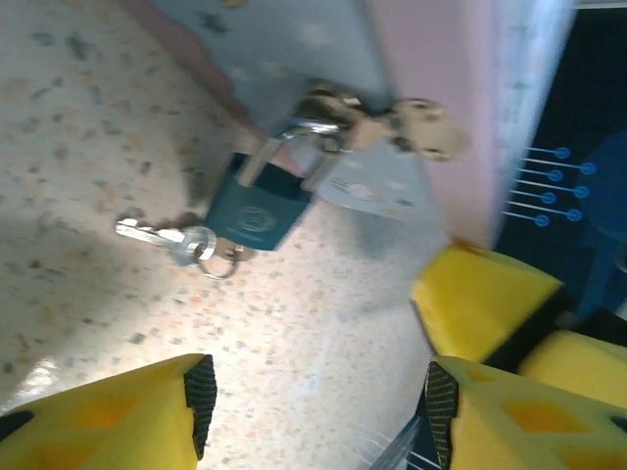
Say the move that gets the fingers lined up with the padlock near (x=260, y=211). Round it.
left 1 inch, up 1 inch
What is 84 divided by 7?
84 divided by 7 is 12.
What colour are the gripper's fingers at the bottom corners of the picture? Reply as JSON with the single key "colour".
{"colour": "yellow"}
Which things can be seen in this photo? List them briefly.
padlock, keys on rings, metal latch, pastel-patterned panel, speckled surface, gripper fingers
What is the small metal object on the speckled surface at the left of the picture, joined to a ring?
It is a small silver key.
